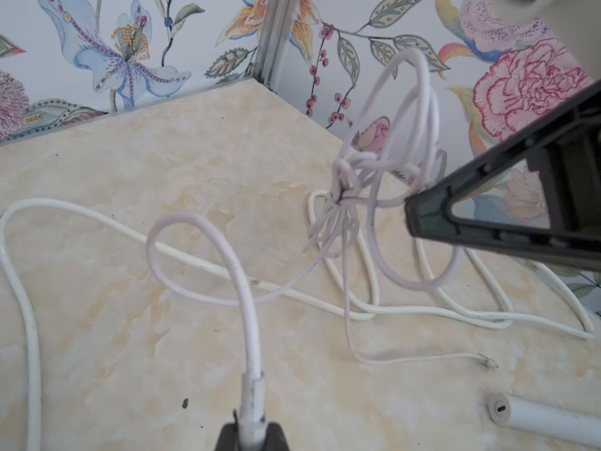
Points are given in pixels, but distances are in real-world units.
Straight-line distance, the point at <334, 115> to the point at <558, 30>: 52.7 cm.
Depth-wise, of the point at <376, 40> and the point at <58, 374>, the nearer is the point at <58, 374>.
The point at <219, 21> and the point at <58, 374> are 52.4 cm apart.
Of the point at <334, 115> and the point at <219, 21>, the lower depth value goes to the point at <219, 21>.
From where the picture was taken, the point at <200, 122> is about 49.5 cm away.
The point at <558, 30> is at a depth of 16.0 cm.
Relative to the camera, the point at <80, 139> sits at a depth of 39.1 cm.
The actual distance between the point at <80, 139> and the point at <200, 122> is close to 16.3 cm.
